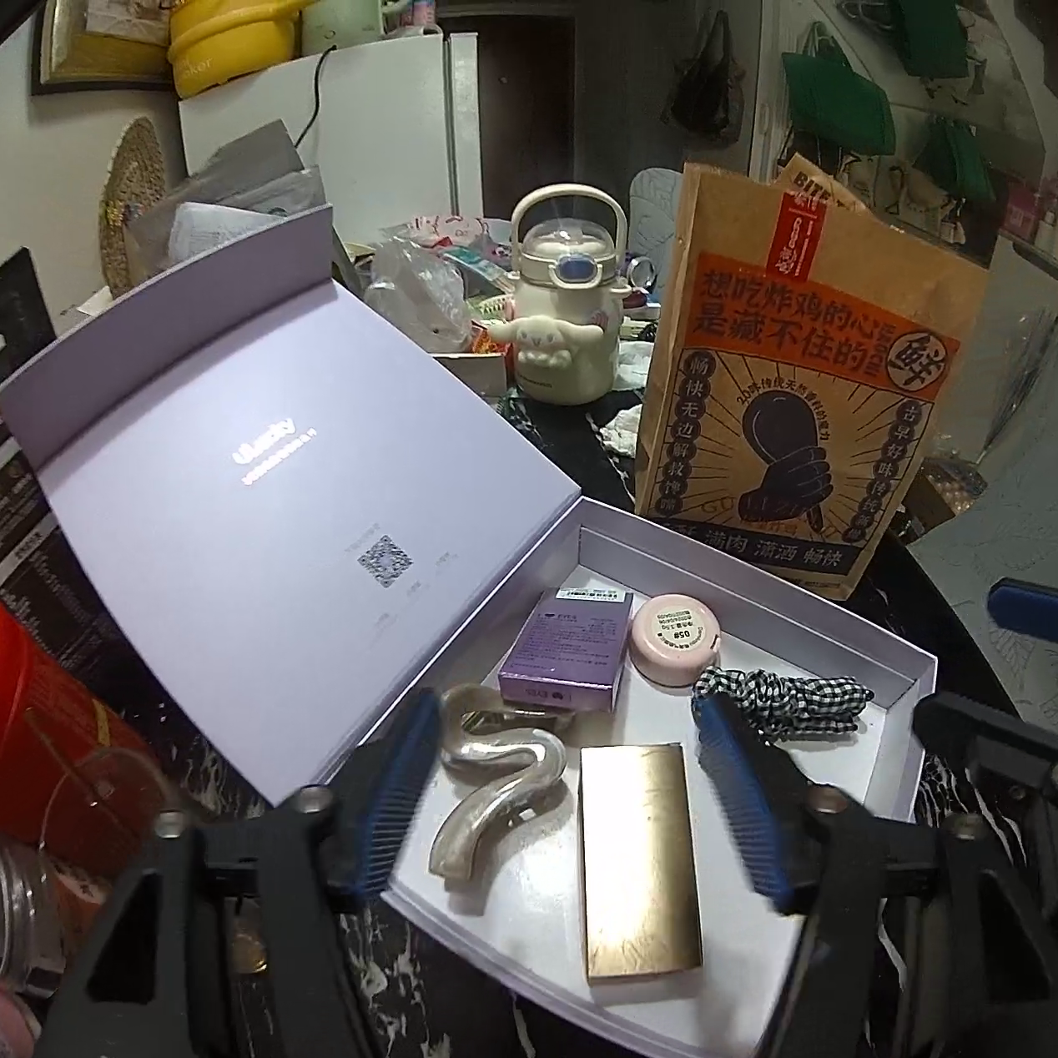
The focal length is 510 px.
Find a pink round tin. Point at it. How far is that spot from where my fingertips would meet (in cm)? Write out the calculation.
Where the fingertips would meet: at (564, 698), depth ≈ 13.1 cm
Pink round tin: at (673, 640), depth ≈ 26.1 cm
Ahead = object depth - fingertip depth = 26.1 - 13.1 = 13.0 cm
Right of the fingertips ≈ 5.6 cm
Down from the fingertips ≈ 0.5 cm
Straight-line distance = sqrt(ahead^2 + right^2 + down^2) = sqrt(13.0^2 + 5.6^2 + 0.5^2) = 14.2 cm
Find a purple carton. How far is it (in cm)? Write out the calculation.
Pixel: (562, 658)
Edge pixels: (516, 640), (624, 656)
Apparent size = sqrt((624 - 516)^2 + (656 - 640)^2) = 109 px
Real size ≈ 5.1 cm
Depth = focal length * real size / apparent size = 510 * 5.1 / 109 = 23.9 cm
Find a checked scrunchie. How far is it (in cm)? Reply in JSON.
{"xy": [783, 697], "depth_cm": 22.5}
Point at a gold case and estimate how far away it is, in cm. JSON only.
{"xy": [639, 859], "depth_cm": 17.4}
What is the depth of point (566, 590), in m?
0.289
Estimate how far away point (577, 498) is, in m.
0.283
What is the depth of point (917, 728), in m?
0.108
